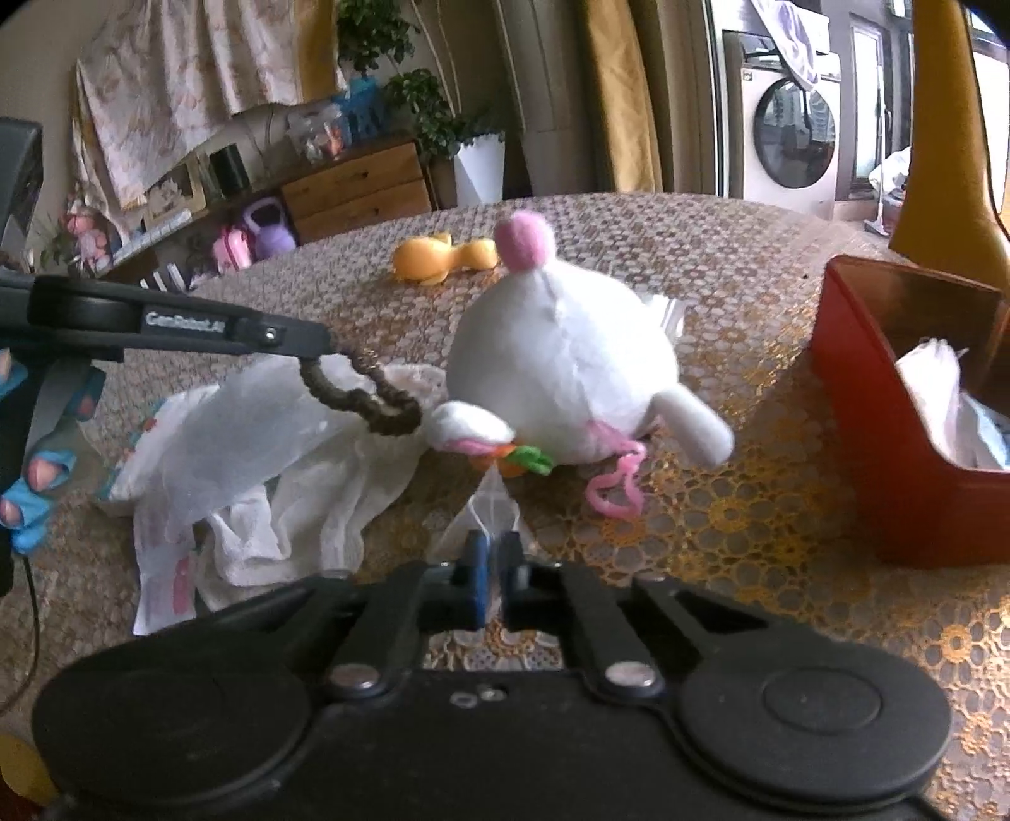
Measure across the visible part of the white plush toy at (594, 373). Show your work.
Actual span ~ 12.3 cm
Opposite edges: (460, 321), (726, 424)
Span in pixels = sqrt((726 - 460)**2 + (424 - 321)**2) = 285 px
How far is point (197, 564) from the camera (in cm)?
21.0
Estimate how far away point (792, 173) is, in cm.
135.1
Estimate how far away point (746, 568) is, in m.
0.168
